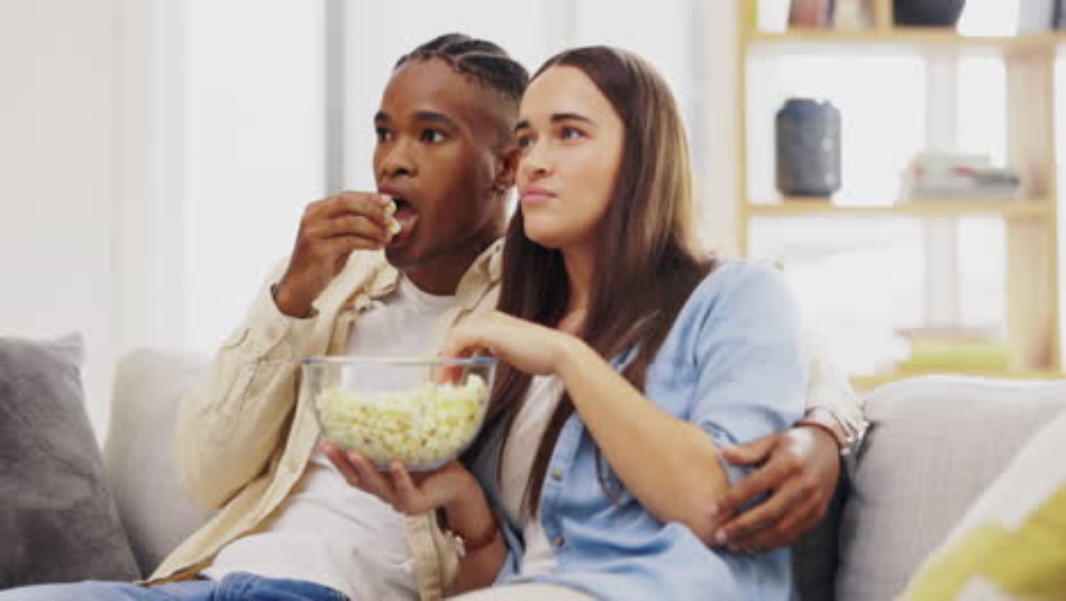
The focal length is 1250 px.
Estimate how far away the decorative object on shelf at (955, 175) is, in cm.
337.1
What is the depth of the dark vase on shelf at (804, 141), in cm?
332.6
